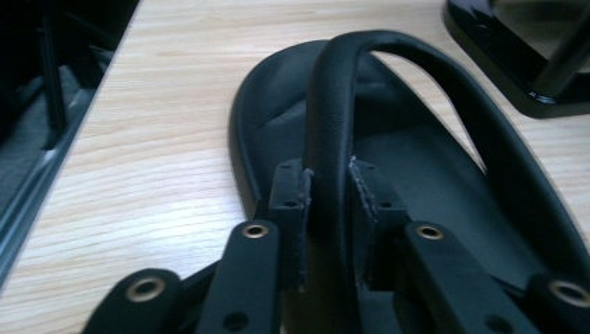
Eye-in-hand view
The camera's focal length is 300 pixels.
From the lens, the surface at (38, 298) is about 0.13 m away.
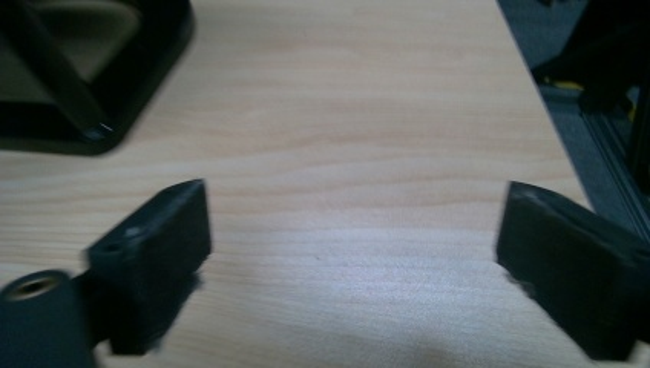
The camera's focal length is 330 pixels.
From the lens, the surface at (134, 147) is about 0.18 m away.
